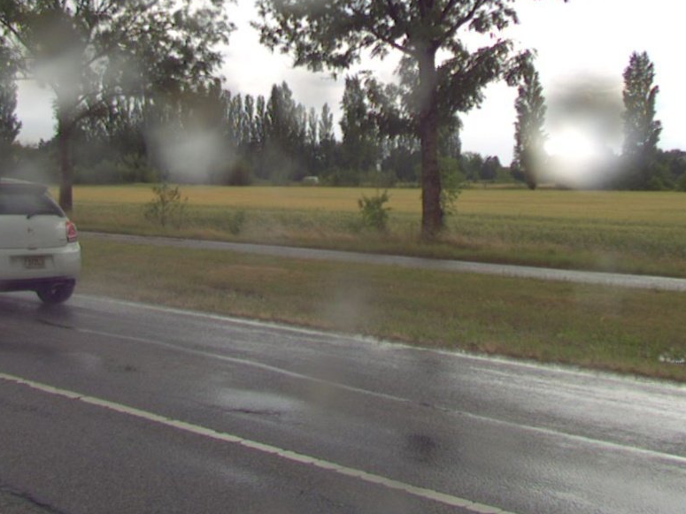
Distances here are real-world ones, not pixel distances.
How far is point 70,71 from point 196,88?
406 cm

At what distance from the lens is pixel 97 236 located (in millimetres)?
8766

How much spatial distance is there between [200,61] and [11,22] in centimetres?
582

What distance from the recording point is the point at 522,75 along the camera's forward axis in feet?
64.2

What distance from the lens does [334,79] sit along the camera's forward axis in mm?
19868

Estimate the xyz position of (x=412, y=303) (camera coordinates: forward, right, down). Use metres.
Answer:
(11.51, 0.86, 0.56)

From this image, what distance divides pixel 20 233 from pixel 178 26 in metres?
20.2

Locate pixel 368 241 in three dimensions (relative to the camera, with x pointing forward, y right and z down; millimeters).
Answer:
(21283, 591, -391)

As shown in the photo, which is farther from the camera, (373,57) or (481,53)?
(373,57)

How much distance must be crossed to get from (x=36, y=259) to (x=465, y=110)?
13024 mm

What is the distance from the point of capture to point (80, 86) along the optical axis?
33034 mm

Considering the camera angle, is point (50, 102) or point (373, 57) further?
point (50, 102)

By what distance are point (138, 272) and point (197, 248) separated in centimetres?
1120

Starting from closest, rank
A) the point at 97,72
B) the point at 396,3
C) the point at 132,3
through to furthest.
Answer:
1. the point at 396,3
2. the point at 132,3
3. the point at 97,72

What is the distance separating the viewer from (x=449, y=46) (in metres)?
20.0

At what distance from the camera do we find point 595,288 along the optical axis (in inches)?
507

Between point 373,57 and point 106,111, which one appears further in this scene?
point 106,111

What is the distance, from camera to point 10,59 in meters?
28.3

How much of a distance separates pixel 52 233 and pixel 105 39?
933 inches

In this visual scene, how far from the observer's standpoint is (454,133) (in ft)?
65.2

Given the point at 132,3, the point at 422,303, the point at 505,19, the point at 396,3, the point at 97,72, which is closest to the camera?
the point at 422,303

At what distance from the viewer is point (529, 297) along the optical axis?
12.1 metres

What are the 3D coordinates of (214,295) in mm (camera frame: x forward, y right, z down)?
(12356, -1795, 527)
